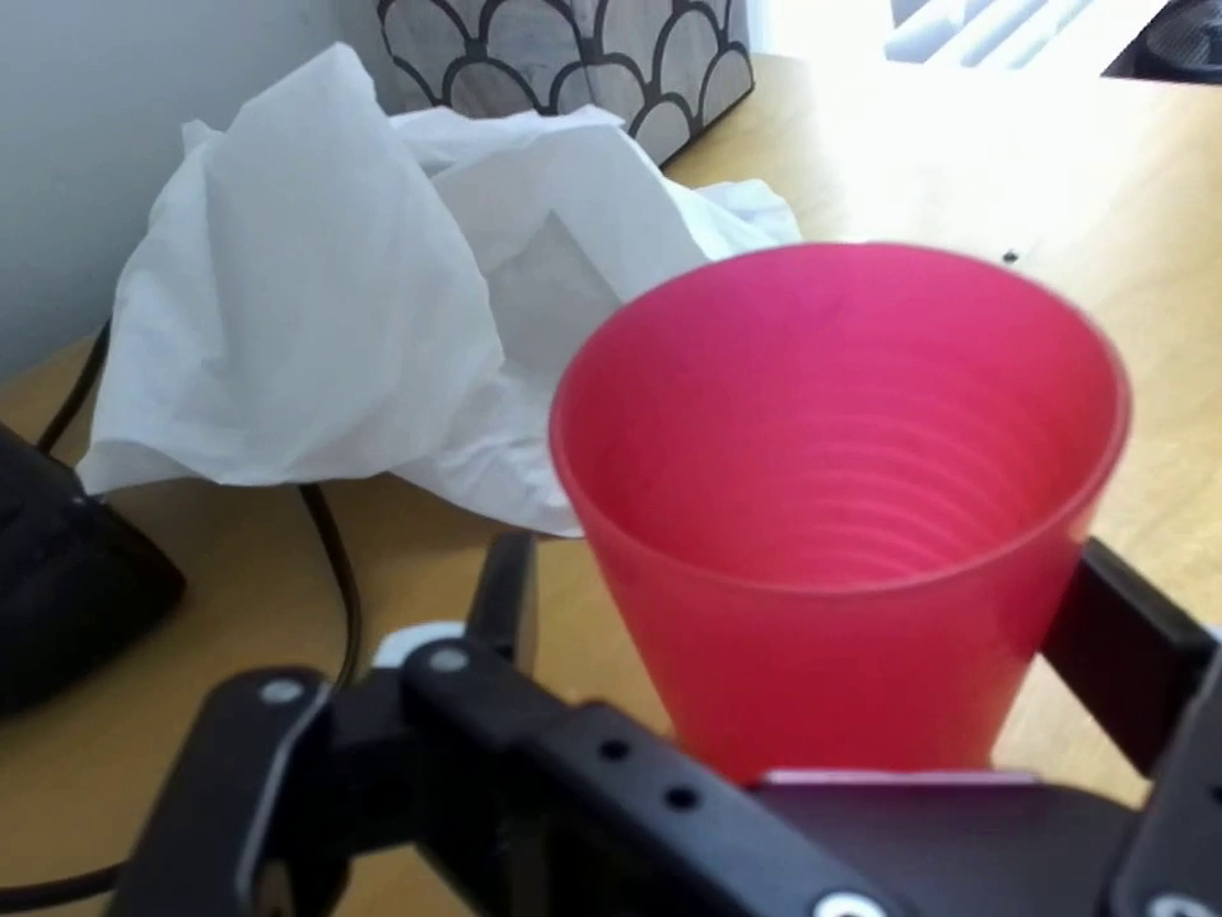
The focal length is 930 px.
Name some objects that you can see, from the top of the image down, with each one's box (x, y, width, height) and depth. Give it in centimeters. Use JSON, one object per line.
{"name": "patterned tissue box", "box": [378, 0, 376, 163], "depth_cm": 36.8}
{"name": "white crumpled tissue", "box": [78, 45, 721, 490], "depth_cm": 22.2}

